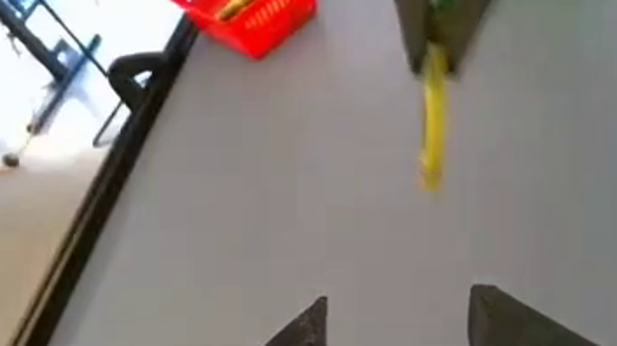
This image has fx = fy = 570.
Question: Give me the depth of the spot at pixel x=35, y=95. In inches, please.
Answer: 121 in

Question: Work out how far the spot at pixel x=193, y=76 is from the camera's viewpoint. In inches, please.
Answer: 25 in

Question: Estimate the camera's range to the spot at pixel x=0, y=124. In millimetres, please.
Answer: 3015 mm

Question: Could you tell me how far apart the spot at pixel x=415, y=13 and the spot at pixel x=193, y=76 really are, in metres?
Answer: 0.48 m

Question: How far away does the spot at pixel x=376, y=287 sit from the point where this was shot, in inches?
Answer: 14 in

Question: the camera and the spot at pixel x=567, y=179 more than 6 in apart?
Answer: yes

